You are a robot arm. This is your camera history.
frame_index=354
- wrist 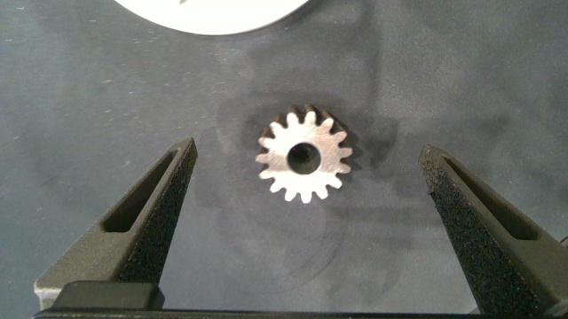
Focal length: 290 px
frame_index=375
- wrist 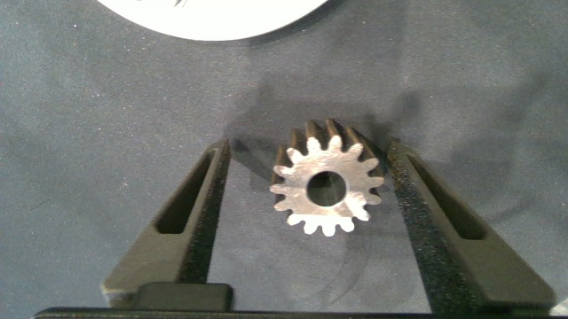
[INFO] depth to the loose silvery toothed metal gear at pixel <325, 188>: 0.116 m
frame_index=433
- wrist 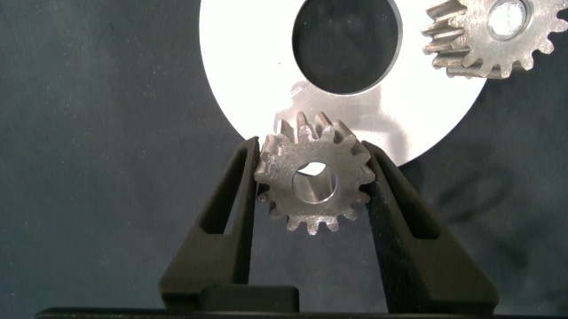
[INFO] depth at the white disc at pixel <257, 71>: 0.141 m
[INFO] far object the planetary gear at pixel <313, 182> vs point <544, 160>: Point <544, 160>
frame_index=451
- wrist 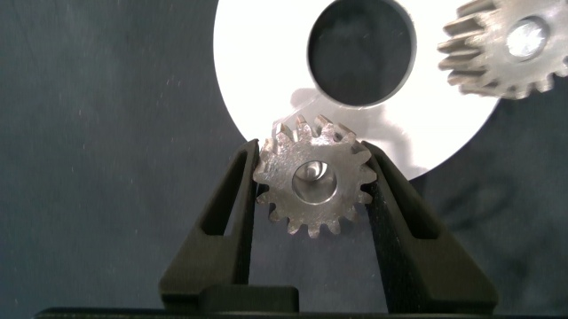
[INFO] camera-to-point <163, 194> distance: 0.167 m
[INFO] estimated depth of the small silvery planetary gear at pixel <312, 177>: 0.110 m
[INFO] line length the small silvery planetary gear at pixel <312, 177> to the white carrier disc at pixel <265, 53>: 0.067 m
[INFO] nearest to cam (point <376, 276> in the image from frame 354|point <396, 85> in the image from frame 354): Point <396, 85> in the image from frame 354
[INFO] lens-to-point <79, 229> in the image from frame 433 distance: 0.180 m
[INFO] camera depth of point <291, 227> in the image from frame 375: 0.144 m
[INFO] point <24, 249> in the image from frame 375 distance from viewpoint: 0.155 m
